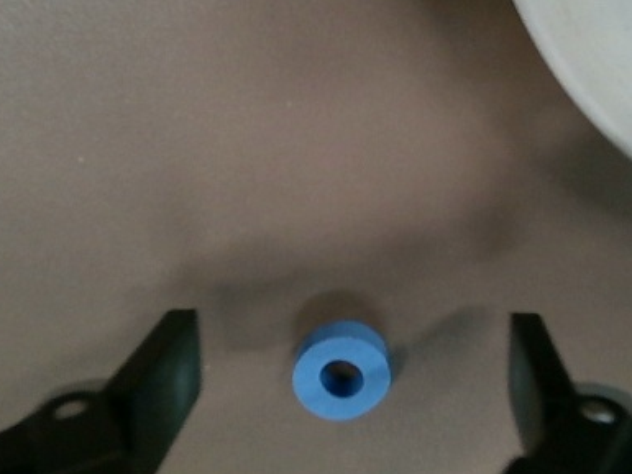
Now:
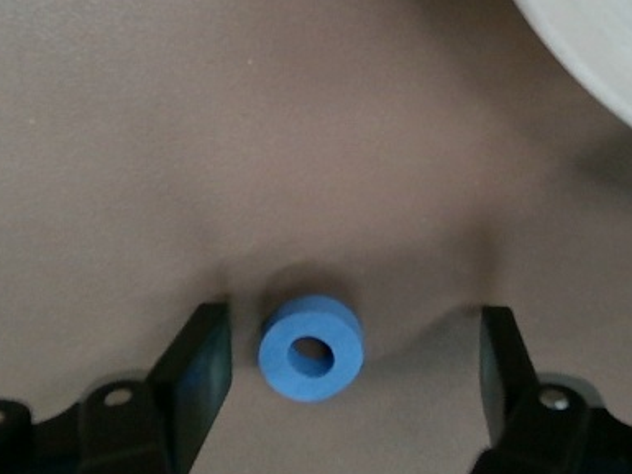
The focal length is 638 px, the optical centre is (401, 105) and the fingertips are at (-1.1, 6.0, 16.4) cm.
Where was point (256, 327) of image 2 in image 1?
[289, 351]
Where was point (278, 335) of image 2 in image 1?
[311, 359]
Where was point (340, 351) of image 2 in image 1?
[369, 373]
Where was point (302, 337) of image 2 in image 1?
[334, 361]
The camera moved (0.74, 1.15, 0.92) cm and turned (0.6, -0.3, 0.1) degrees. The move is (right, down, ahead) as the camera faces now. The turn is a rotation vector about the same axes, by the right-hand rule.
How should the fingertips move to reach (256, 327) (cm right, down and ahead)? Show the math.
Same point in image 1: (289, 351)
Lens distortion: small
Without the rotation = (289, 351) rotated by (-0.6, 0.3, -0.1) degrees = (292, 359)
Parallax in x = 292 - 256 = 36 px
Pixels from centre = 292 - 401 = -109 px
Depth = (focal length * move right - pixels from centre * move ahead) / parallax = (638 * 0.74 - (-109) * 0.92) / 36 = (472.12 - (-100.28)) / 36 = 572.4 / 36 = 15.9 cm
Right of the camera = (x - centre x) * depth / focal length = (256 - 401) * 15.9 / 638 = -3.6 cm
Down from the camera = (y - centre y) * depth / focal length = (327 - 105) * 15.9 / 638 = 5.5 cm
From the fingertips = (right, down, depth) - fingertips = (-3.6, 5.5, 15.9) - (-1.1, 6.0, 16.4) = (-2.5, -0.5, -0.5) cm
Between the fingers? maybe
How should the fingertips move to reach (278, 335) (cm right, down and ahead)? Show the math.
Same point in image 1: (311, 359)
Lens distortion: small
Without the rotation = (311, 359) rotated by (-0.6, 0.3, -0.1) degrees = (314, 367)
Parallax in x = 314 - 278 = 36 px
Pixels from centre = 314 - 401 = -87 px
Depth = (focal length * move right - pixels from centre * move ahead) / parallax = (638 * 0.74 - (-87) * 0.92) / 36 = (472.12 - (-80.04)) / 36 = 552.16 / 36 = 15.3 cm
Right of the camera = (x - centre x) * depth / focal length = (278 - 401) * 15.3 / 638 = -2.9 cm
Down from the camera = (y - centre y) * depth / focal length = (335 - 105) * 15.3 / 638 = 5.5 cm
From the fingertips = (right, down, depth) - fingertips = (-2.9, 5.5, 15.3) - (-1.1, 6.0, 16.4) = (-1.8, -0.5, -1.1) cm
Between the fingers? yes
